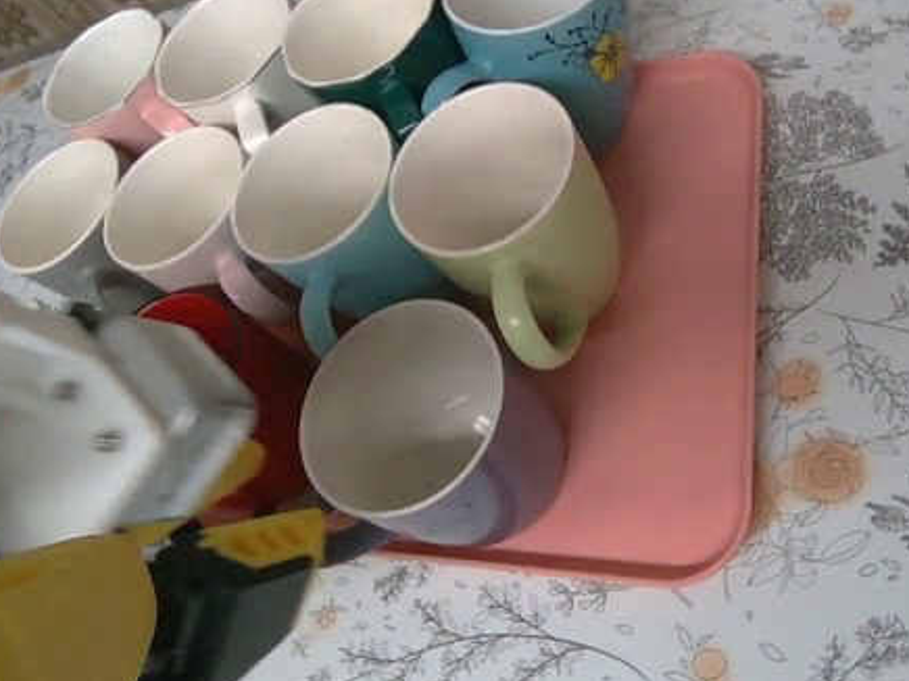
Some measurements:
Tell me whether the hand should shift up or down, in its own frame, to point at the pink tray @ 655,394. down
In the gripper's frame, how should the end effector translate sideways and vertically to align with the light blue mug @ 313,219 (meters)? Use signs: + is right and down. [-0.11, 0.07]
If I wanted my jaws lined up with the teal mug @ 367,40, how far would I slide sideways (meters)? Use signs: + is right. -0.09
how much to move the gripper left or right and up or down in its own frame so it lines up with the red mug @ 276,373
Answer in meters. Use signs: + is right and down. [-0.12, 0.13]
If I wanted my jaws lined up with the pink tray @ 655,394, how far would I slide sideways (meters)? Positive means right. 0.05
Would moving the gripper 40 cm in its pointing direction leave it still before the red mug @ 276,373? Nope.
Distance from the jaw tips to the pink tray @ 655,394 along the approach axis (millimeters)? 234
